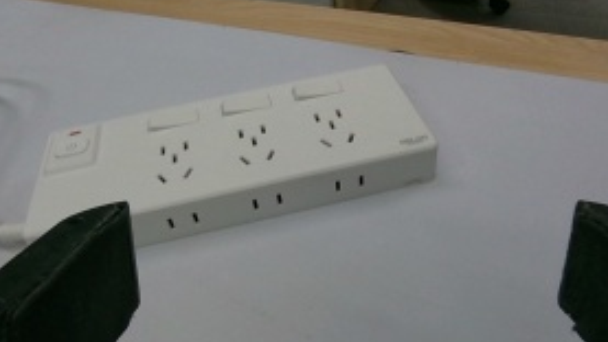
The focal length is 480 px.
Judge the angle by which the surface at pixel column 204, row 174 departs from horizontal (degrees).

1

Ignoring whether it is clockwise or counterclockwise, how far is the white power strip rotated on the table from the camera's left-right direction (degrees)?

12

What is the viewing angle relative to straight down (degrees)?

47

